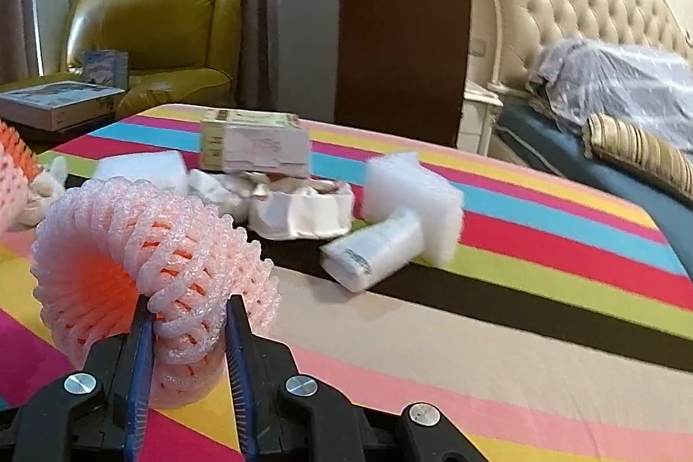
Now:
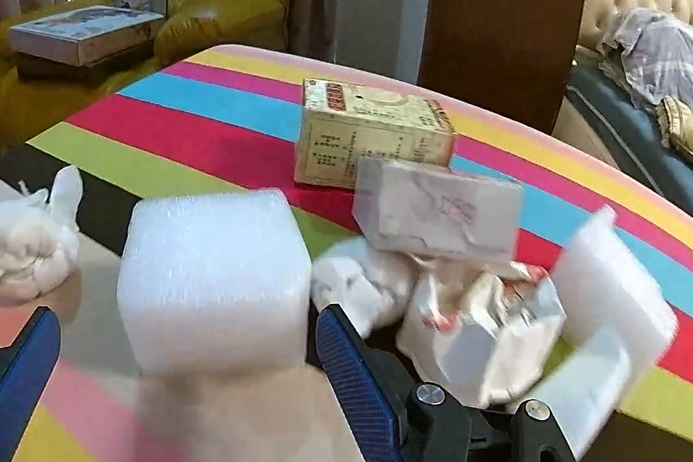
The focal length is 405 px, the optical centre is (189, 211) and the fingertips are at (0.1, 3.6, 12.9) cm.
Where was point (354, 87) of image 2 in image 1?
[238, 111]
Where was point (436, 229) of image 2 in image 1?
[257, 156]
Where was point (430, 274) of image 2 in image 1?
[260, 183]
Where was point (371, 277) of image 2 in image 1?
[225, 186]
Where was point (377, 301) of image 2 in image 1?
[228, 196]
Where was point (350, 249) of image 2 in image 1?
[214, 176]
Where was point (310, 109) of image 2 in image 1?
[200, 121]
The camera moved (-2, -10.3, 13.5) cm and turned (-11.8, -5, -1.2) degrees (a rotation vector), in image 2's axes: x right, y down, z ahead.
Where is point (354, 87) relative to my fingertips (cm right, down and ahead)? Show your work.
Same point in image 1: (238, 111)
Lens distortion: too large to triangulate
Estimated depth ≈ 24.1 cm
Right of the camera ≈ 10.8 cm
Down from the camera ≈ -8.1 cm
From the fingertips = (right, down, depth) − fingertips = (10.8, -8.1, 24.1) − (0.1, 3.6, 12.9) = (10.7, -11.7, 11.2) cm
Would the fingertips close on that exact spot? no
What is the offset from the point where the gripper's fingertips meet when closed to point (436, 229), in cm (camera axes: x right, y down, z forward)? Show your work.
Same point in image 1: (257, 156)
Lens distortion: large, but it has little effect on this depth
Without the rotation = (257, 156) rotated by (11.8, 5, 1.2) degrees = (301, 67)
Shift in y = 67 − 229 = -162 px
Pixels from centre = 67 − 211 = -144 px
Depth = (focal length × move down − pixels from centre × move ahead) / shift = (405 × (-10.3) − (-144) × 13.5) / (-162) = (-4171.5 − (-1944)) / (-162) = -2227.5 / (-162) = 13.8 cm
Right of the camera ≈ 9.7 cm
Down from the camera ≈ 0.7 cm
From the fingertips = (right, down, depth) − fingertips = (9.7, 0.7, 13.8) − (0.1, 3.6, 12.9) = (9.6, -2.9, 0.9) cm
Would the fingertips close on that exact spot? no
